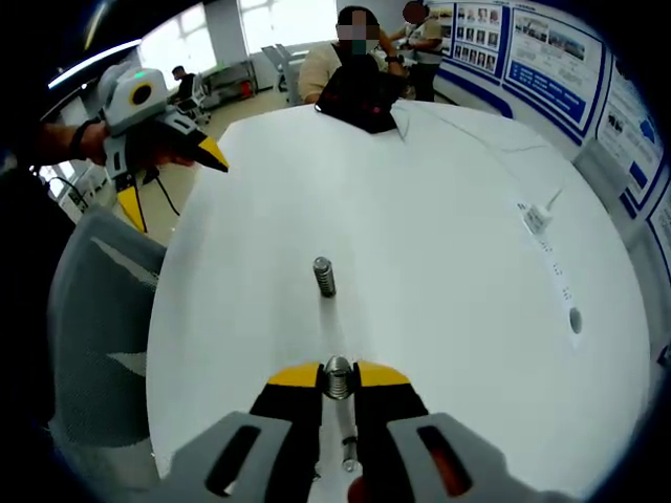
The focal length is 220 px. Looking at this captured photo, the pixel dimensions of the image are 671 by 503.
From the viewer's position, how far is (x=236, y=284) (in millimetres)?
233

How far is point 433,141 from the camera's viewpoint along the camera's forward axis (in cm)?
37.6

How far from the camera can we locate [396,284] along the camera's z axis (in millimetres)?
223

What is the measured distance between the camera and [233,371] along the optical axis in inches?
7.14

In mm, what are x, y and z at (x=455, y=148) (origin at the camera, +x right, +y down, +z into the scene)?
(238, -228, 365)

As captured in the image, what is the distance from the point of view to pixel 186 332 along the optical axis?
7.94 inches

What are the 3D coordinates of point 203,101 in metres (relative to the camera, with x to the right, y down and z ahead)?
(-2.503, -2.931, 2.696)

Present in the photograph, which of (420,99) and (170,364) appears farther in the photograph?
(420,99)

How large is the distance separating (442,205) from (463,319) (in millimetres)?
161

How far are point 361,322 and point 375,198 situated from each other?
0.169 metres

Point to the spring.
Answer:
[336, 380]

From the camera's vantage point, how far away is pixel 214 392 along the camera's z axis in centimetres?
16.8

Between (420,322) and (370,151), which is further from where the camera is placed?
(370,151)

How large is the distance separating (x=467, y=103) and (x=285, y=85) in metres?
2.314

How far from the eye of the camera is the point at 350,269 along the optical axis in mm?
235

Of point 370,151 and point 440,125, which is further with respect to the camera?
point 440,125

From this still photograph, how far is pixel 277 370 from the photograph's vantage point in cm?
18.3

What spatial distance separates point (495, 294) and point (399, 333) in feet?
0.415
